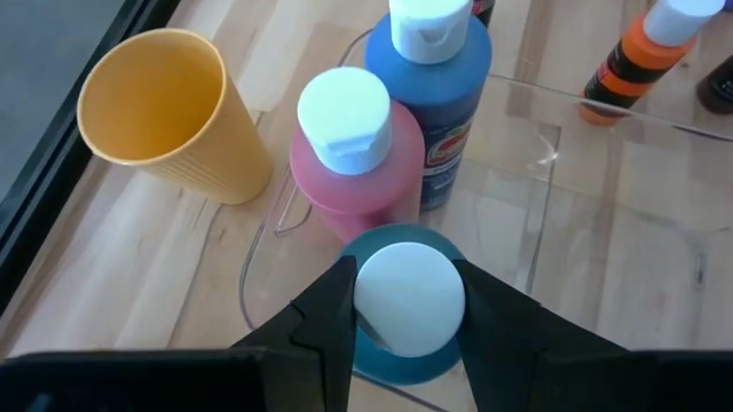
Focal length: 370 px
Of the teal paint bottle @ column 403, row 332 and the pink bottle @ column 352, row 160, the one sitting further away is the pink bottle.
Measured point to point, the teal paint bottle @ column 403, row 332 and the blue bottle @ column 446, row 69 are 9 centimeters apart.
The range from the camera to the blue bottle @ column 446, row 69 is 13 centimeters.
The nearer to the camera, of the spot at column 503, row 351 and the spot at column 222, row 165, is the spot at column 503, row 351.
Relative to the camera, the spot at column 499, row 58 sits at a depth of 30 centimeters.
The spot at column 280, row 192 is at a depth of 28 centimeters.
